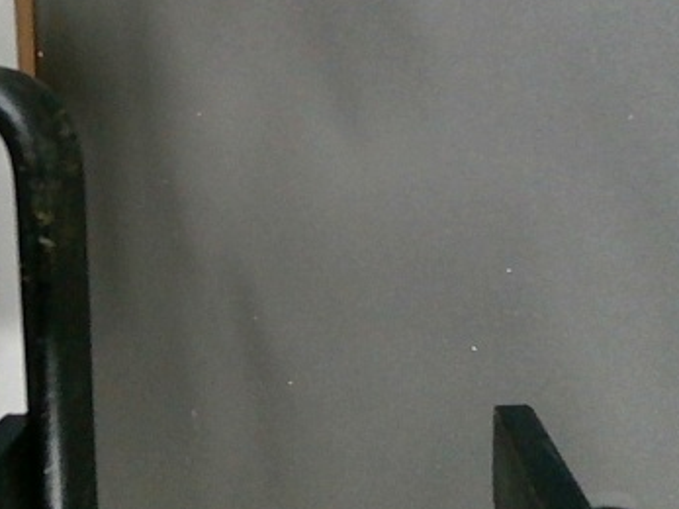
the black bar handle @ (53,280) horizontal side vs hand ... Left.
